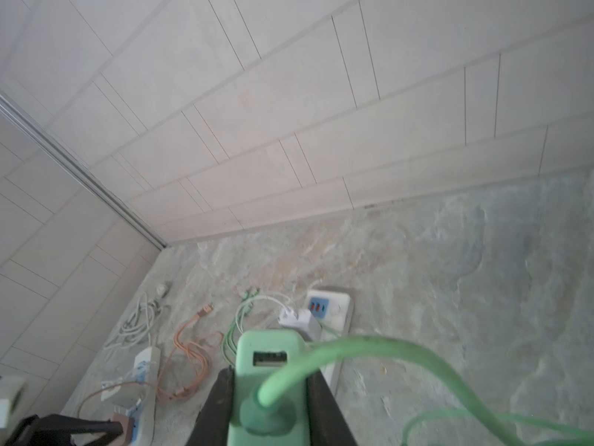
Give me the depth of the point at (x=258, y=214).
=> 70.7 cm
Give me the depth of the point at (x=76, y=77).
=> 52.4 cm
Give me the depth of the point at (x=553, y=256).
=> 36.8 cm
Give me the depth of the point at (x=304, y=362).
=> 8.0 cm
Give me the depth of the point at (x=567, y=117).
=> 41.4 cm
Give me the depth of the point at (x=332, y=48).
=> 40.9 cm
